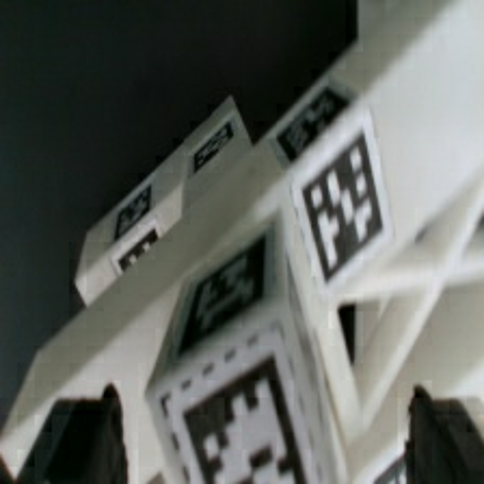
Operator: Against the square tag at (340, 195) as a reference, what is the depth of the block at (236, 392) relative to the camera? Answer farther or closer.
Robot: closer
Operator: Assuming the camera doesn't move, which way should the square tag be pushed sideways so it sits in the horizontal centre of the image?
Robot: left
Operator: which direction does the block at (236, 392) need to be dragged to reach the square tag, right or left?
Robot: right
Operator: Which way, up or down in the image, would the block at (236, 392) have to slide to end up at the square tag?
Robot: up
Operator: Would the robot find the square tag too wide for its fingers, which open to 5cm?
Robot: no
